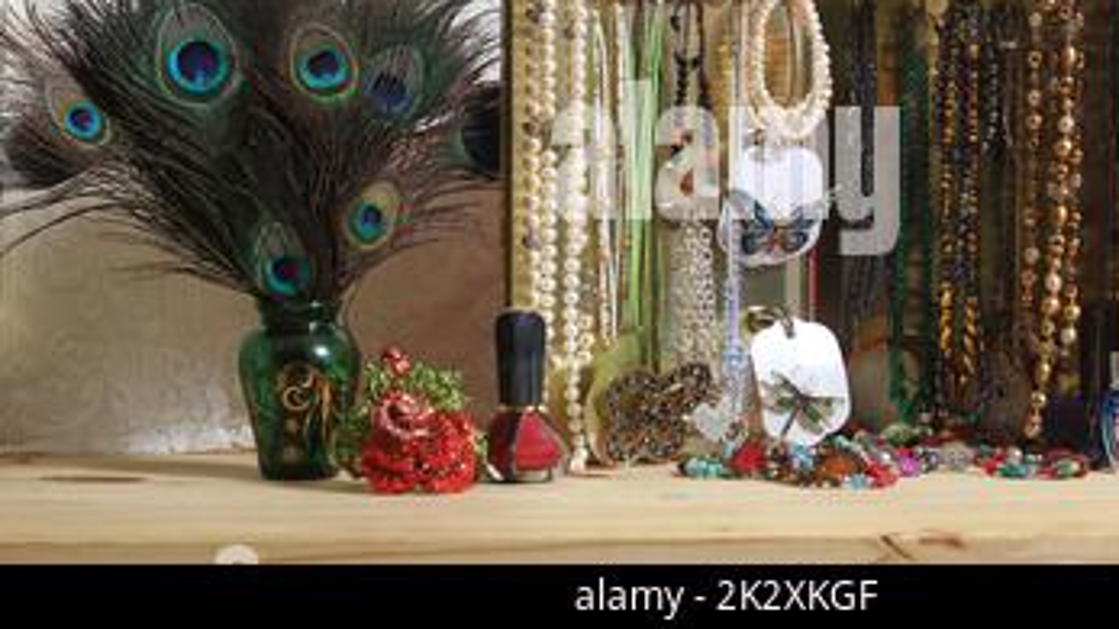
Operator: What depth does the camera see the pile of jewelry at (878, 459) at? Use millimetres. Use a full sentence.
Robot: The distance between the lens and the pile of jewelry at (878, 459) is 1290 mm.
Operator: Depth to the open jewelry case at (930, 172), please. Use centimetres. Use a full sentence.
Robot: The depth of the open jewelry case at (930, 172) is 136 cm.
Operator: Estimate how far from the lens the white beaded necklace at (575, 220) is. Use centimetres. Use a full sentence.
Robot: The distance from the camera to the white beaded necklace at (575, 220) is 132 cm.
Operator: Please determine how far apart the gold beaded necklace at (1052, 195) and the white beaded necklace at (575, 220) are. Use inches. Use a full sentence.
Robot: The distance separating the gold beaded necklace at (1052, 195) and the white beaded necklace at (575, 220) is roughly 9 in.
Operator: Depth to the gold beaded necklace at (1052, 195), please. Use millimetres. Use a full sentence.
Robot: Relative to the camera, the gold beaded necklace at (1052, 195) sits at a depth of 1331 mm.
